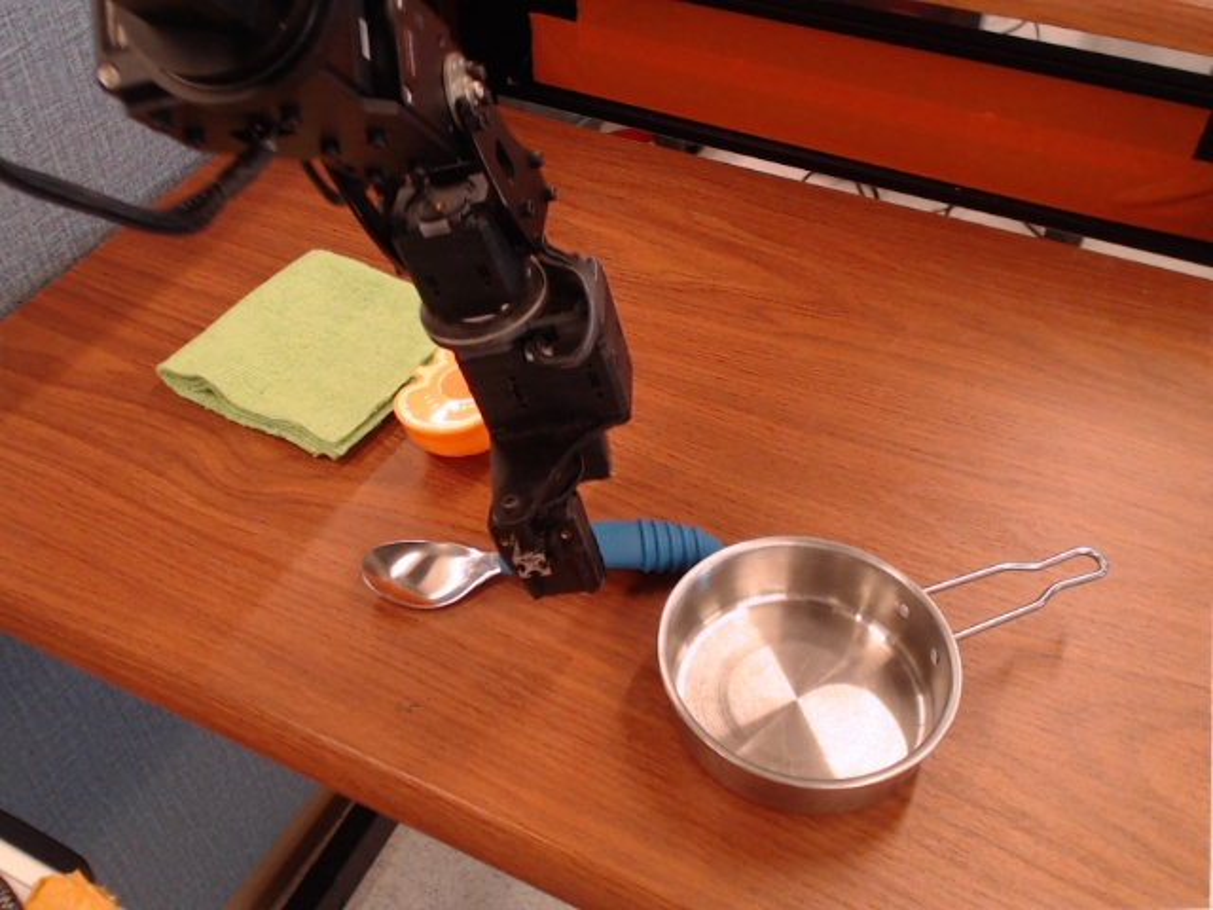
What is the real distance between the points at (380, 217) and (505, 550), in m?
0.111
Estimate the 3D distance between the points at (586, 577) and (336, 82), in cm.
19.9
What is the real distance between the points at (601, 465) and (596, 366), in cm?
9.4
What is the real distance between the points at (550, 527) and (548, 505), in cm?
0.7
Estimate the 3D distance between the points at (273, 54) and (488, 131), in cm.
9.0
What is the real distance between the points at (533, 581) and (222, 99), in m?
0.203
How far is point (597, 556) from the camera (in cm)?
37.7
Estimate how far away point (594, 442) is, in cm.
42.4
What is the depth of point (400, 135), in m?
0.265
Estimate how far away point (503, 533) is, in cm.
36.0
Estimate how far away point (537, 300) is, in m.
0.333
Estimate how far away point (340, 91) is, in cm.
23.9
